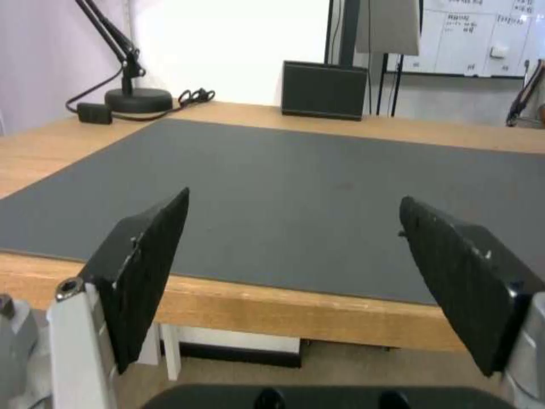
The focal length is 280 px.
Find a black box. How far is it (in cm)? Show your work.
Location: (317, 90)
Edge pixels: (282, 87), (364, 94)
Size in pixels = √((364 − 282)² + (94 − 87)²) = 82 px
Physical size ≈ 20.0 cm
Depth = focal length × physical size / size in pixels = 280 × 20.0 / 82 = 68.3 cm
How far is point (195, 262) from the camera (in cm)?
21.8
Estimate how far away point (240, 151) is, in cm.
42.6
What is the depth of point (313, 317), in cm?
20.7
